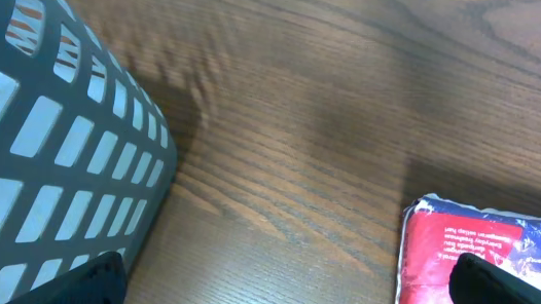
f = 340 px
(1) Work out how far the spot at (284, 219) is from the spot at (177, 129).
(a) 109.1 centimeters
(b) 53.7 centimeters
(c) 13.0 centimeters
(d) 26.5 centimeters
Solution: (c)
(2) Work out how far the spot at (294, 215) is from the spot at (27, 275).
(a) 8.5 centimeters
(b) 1.9 centimeters
(c) 18.0 centimeters
(d) 4.0 centimeters
Solution: (c)
(3) Work out how far the spot at (482, 136) is from the spot at (276, 241).
(a) 33.5 centimeters
(b) 19.5 centimeters
Solution: (b)
